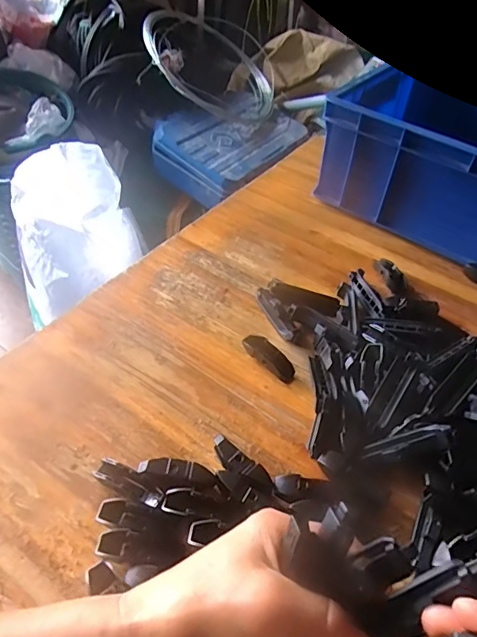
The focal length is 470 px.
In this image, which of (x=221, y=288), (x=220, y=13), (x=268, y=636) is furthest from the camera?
(x=220, y=13)

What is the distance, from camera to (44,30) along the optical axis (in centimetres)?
129.3

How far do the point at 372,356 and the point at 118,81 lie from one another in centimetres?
121.7

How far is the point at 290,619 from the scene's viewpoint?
0.626 ft

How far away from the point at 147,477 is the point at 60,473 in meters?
0.06

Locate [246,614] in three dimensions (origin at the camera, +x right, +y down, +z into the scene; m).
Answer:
(0.003, 0.120, 0.190)

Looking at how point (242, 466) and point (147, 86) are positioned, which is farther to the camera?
point (147, 86)

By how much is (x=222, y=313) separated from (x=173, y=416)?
120 mm

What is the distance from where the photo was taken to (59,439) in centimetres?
34.7

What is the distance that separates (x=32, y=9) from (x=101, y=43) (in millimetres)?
186

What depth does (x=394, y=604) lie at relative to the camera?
210 millimetres

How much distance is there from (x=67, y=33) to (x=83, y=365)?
1.31 metres

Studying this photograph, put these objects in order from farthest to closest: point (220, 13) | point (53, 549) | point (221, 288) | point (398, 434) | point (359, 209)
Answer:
point (220, 13), point (359, 209), point (221, 288), point (398, 434), point (53, 549)

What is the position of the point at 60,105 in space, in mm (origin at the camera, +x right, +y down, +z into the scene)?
(-458, -547, 1204)

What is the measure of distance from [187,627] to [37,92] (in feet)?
4.41

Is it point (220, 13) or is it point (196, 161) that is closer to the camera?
point (196, 161)

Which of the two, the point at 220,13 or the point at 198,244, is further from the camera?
the point at 220,13

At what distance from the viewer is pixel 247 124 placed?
1393mm

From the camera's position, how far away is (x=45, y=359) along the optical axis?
0.40 meters

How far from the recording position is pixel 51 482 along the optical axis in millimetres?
323

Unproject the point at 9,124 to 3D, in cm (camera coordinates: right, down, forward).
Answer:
(-56.7, -48.2, 116.1)

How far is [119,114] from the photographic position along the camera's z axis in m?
1.29

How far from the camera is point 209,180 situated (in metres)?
1.23
